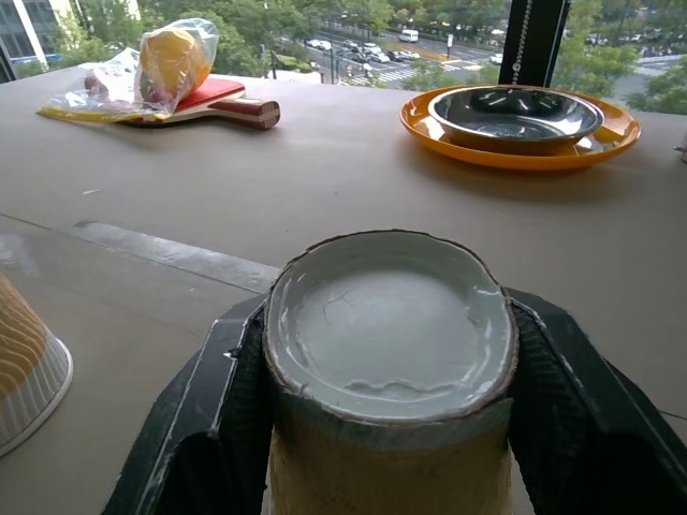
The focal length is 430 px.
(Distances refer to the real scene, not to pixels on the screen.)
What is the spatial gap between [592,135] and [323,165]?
10.05 inches

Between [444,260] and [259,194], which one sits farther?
[259,194]

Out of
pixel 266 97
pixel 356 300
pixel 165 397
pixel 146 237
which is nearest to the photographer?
pixel 165 397

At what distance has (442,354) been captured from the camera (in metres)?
0.076

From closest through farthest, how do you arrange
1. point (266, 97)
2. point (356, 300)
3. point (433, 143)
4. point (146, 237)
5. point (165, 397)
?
point (165, 397) < point (356, 300) < point (146, 237) < point (433, 143) < point (266, 97)

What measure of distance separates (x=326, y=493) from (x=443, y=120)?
0.378 meters

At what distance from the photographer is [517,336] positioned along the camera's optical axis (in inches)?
2.99

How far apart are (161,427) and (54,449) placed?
0.147 meters

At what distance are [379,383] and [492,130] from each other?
0.415 m

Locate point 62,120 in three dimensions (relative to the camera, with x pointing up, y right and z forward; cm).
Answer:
(17.8, -35.6, 54.6)

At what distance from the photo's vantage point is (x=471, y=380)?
0.071 meters

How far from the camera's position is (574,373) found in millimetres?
64

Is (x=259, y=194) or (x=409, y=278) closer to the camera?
(x=409, y=278)

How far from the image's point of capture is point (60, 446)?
16.8 centimetres

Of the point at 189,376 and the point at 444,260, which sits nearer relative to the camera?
the point at 189,376

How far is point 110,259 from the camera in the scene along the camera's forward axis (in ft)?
0.904

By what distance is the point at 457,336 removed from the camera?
0.079 m

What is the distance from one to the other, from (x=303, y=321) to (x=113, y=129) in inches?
21.40

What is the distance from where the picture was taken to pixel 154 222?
0.313m

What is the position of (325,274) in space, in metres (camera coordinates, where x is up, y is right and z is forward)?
(-0.004, -0.003, 0.093)

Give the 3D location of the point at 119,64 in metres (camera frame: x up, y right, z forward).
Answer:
(0.247, -0.278, 0.539)

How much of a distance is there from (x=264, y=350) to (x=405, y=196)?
0.271m

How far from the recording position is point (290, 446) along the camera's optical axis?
7.8 cm
